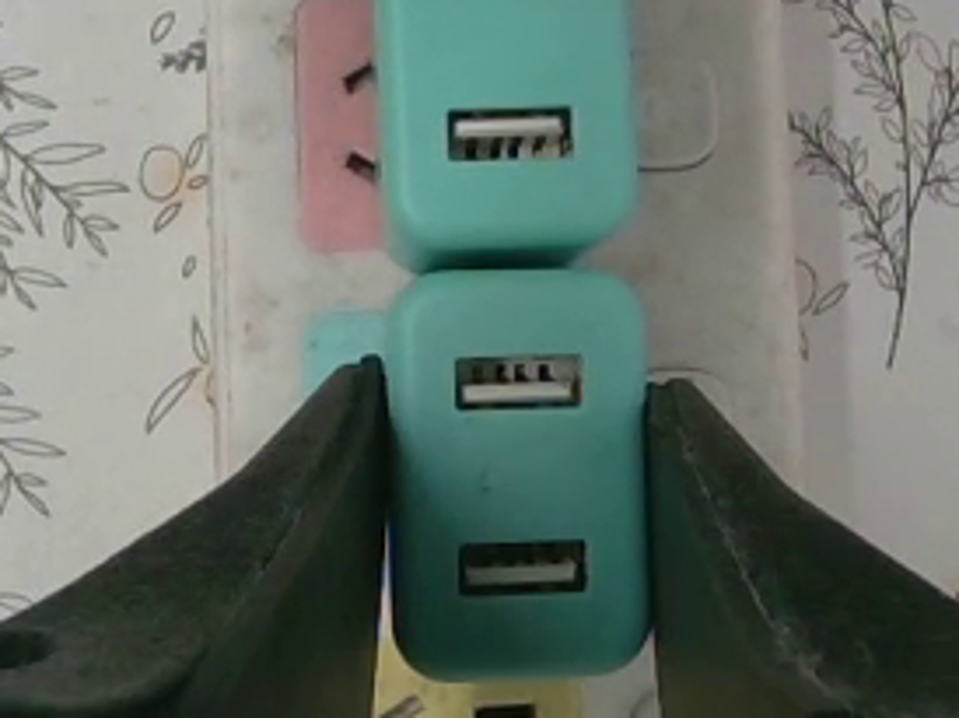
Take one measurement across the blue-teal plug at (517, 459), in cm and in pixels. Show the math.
True size: about 3.9 cm
Edges: (515, 270), (520, 676)
Size in pixels = sqrt((520 - 515)^2 + (676 - 270)^2) = 406 px
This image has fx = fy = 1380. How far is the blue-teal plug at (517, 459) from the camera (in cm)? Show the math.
Distance = focal length * true size / size in pixels = 1380 * 3.9 / 406 = 13.3 cm
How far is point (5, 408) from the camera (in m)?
0.203
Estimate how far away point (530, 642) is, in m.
0.131
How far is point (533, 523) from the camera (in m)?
0.132
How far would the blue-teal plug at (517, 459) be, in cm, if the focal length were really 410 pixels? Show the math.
Distance = focal length * true size / size in pixels = 410 * 3.9 / 406 = 3.9 cm
